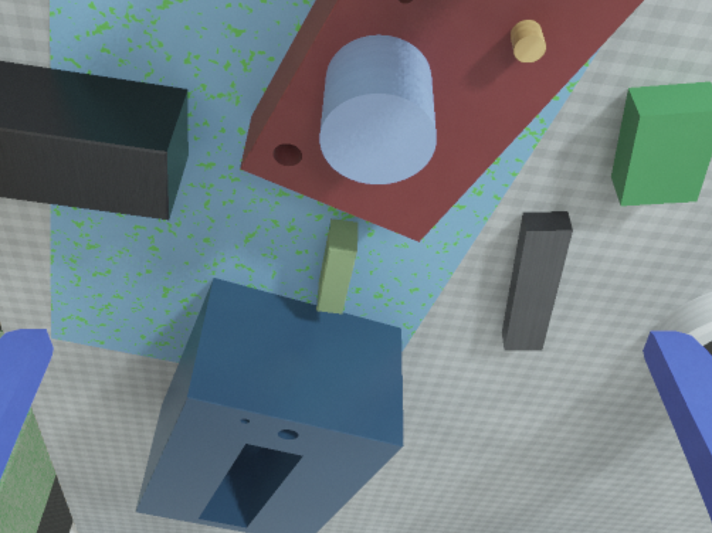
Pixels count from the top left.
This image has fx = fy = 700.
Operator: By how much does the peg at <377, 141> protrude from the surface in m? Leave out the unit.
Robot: 0.034
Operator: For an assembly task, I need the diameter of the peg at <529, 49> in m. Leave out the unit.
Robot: 0.010
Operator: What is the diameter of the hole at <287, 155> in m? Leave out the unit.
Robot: 0.012
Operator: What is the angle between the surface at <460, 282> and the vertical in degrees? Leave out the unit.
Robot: 90
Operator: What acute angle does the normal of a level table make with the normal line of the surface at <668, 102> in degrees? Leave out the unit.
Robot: 90
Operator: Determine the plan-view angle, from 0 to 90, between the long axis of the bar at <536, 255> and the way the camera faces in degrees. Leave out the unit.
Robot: 4
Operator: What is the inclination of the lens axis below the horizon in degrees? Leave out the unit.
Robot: 41
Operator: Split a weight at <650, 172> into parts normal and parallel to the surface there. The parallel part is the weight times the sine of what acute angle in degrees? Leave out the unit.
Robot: 0
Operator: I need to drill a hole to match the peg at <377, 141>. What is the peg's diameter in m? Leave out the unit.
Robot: 0.038
